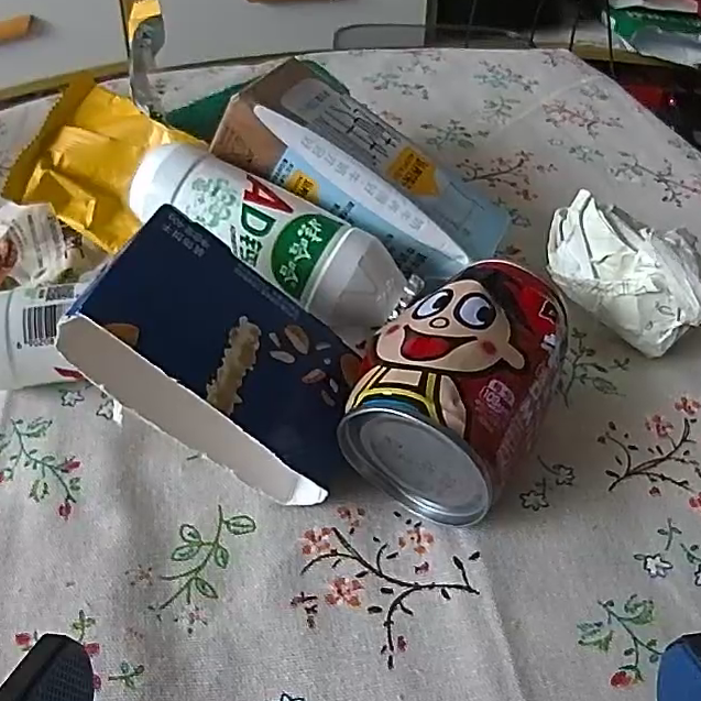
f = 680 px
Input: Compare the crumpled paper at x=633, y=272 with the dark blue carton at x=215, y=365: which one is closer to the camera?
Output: dark blue carton
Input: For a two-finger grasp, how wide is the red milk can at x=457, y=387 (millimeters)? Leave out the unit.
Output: 57
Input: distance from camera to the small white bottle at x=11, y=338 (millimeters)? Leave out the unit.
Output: 214
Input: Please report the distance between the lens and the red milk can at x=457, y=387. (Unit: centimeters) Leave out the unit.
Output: 18.9
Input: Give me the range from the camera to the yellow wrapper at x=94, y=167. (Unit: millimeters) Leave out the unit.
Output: 267
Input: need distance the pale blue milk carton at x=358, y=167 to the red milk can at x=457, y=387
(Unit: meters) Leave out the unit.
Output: 0.106
